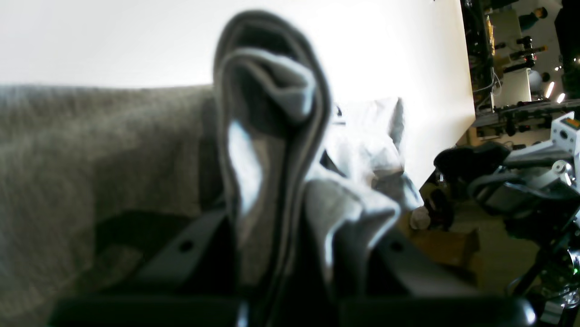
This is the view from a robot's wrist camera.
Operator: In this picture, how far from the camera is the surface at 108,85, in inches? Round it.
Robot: 5
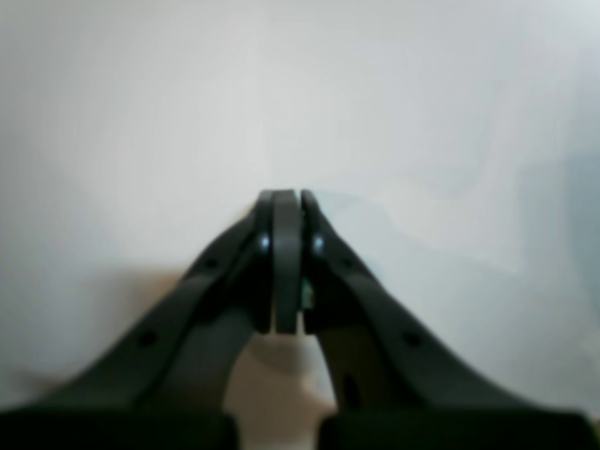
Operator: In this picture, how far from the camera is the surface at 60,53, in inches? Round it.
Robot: 5
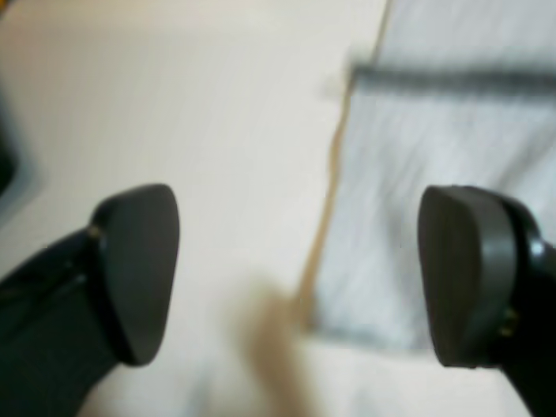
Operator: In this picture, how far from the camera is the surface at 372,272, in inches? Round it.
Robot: 8
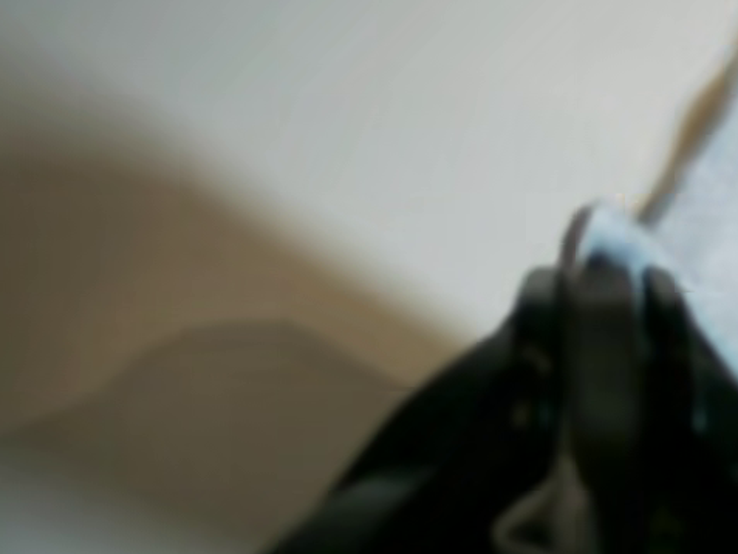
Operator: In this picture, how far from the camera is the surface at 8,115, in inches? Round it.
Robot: 7
